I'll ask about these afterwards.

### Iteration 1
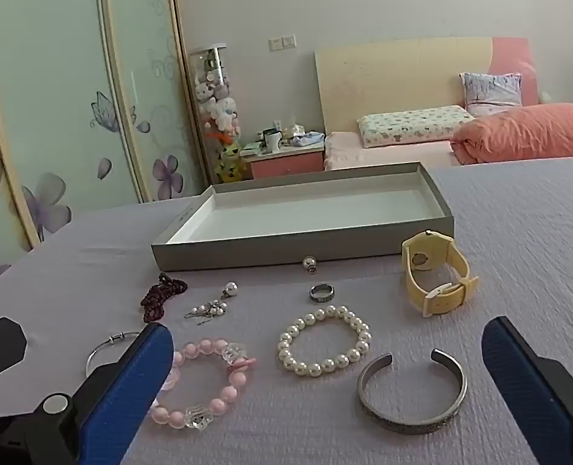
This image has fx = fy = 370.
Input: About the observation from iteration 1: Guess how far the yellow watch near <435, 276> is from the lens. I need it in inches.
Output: 12.3

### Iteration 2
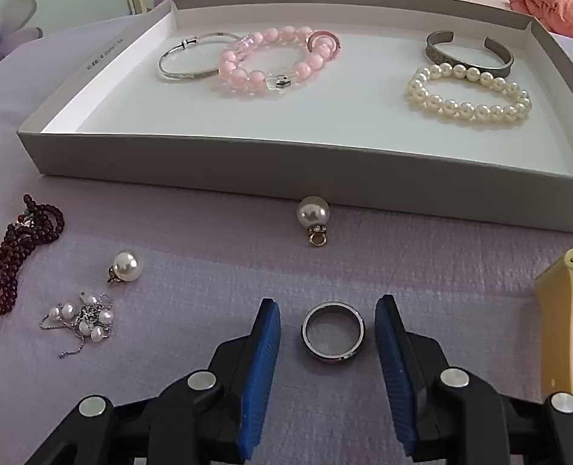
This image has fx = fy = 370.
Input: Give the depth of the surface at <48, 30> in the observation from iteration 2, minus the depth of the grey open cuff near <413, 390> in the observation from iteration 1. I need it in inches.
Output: 27.9
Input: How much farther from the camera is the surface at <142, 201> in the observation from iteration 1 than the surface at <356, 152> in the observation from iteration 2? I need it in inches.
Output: 66.6

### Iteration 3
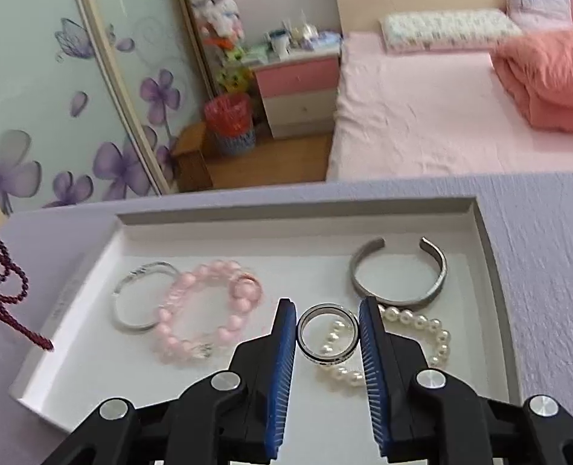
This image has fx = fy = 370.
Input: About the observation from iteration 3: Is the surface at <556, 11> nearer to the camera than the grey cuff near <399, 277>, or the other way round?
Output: grey cuff near <399, 277>
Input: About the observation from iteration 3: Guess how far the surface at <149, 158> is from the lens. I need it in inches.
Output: 64.9
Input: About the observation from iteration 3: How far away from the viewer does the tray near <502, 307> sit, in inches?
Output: 7.1
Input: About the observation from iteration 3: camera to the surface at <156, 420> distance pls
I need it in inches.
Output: 2.8
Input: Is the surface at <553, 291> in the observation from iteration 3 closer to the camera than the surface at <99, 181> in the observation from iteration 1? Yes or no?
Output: yes
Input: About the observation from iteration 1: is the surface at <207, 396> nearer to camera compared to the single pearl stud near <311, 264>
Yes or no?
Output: yes
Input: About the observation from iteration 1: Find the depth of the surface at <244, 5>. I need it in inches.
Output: 83.7
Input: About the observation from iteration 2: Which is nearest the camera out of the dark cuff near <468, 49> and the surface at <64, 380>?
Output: surface at <64, 380>
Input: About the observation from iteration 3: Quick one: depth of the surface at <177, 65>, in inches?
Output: 73.7
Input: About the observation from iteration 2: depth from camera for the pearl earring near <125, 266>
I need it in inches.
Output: 5.6
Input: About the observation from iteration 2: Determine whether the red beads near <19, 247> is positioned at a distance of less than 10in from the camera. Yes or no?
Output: yes
